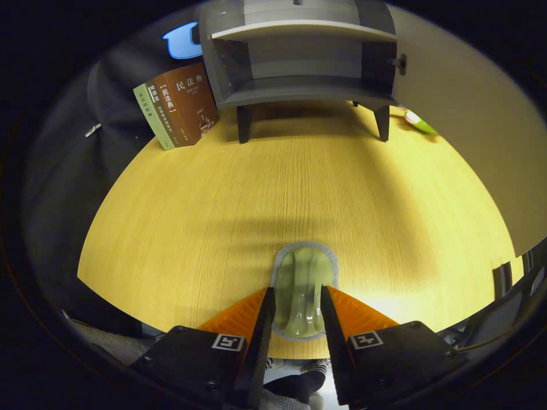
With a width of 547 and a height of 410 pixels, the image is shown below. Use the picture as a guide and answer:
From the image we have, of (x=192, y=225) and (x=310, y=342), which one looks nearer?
(x=310, y=342)

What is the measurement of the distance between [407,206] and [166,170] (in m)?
0.46

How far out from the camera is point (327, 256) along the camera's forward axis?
0.630 ft

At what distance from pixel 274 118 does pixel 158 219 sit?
373mm

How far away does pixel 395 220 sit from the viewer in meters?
0.21

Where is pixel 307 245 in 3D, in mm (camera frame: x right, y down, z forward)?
(39, 52, 205)

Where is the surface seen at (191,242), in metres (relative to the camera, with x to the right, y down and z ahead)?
(-0.115, 0.057, 0.236)

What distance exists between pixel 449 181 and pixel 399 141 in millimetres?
152

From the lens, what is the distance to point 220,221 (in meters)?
0.25

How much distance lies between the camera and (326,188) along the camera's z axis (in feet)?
0.85

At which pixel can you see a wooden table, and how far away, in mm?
[201,228], 248 mm

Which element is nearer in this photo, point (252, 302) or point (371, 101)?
point (252, 302)

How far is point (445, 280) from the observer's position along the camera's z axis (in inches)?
5.48

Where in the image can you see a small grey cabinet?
(298,63)

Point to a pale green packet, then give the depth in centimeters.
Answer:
(302, 284), 15.2 centimeters

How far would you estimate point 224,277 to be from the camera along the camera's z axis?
20.1 cm

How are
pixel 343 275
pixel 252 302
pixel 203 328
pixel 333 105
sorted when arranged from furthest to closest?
pixel 333 105 > pixel 343 275 > pixel 252 302 > pixel 203 328

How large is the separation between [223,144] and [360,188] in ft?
0.98

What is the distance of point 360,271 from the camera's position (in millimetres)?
178

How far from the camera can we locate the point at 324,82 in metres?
0.32
